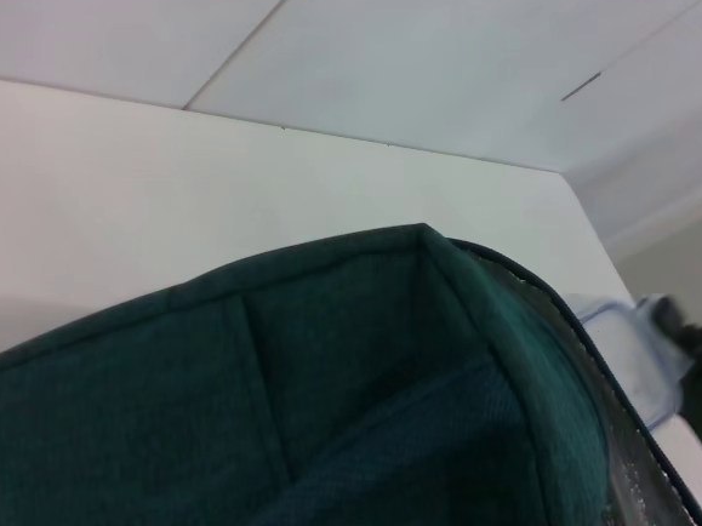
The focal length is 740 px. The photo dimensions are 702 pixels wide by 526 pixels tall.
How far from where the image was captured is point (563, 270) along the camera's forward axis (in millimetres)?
796

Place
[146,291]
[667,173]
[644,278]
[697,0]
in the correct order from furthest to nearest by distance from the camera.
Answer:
[644,278] > [667,173] > [697,0] > [146,291]

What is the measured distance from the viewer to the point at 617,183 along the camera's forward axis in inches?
41.41

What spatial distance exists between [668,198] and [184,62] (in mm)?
1028

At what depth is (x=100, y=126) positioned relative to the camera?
0.430 metres

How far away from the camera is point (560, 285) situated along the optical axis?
0.774 meters

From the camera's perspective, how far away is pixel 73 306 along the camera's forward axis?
365 millimetres

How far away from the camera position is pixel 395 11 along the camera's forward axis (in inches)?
18.29

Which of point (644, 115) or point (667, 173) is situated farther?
point (667, 173)

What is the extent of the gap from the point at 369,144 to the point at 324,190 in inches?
3.76

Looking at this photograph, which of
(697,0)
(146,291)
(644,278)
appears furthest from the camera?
(644,278)

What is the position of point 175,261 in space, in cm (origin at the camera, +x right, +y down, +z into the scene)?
(-10.0, -0.1, 42.4)

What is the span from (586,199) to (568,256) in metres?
0.286

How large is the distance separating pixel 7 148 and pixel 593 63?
1.591ft

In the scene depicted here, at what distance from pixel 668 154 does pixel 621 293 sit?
25.0 cm

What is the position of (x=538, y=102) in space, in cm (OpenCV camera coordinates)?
(17.4, -14.9, 68.6)

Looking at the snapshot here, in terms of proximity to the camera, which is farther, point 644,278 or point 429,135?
point 644,278

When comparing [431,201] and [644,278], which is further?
[644,278]

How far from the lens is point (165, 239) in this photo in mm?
426

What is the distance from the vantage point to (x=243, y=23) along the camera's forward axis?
0.421 meters

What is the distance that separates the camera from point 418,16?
1.571ft

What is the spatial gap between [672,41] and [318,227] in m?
0.381

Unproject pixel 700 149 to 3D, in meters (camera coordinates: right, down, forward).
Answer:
(0.488, -0.159, 1.038)
